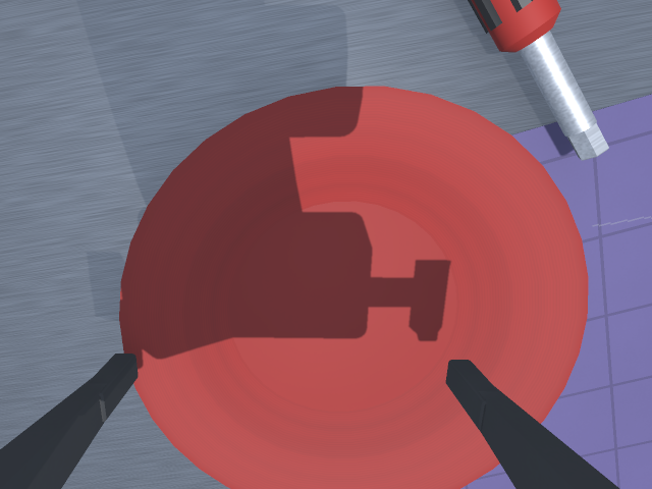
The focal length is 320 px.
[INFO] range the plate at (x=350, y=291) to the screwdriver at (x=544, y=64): 9.4 cm
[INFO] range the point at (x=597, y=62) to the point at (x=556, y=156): 3.2 cm
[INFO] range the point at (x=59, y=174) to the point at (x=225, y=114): 6.6 cm
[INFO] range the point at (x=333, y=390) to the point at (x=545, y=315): 8.2 cm
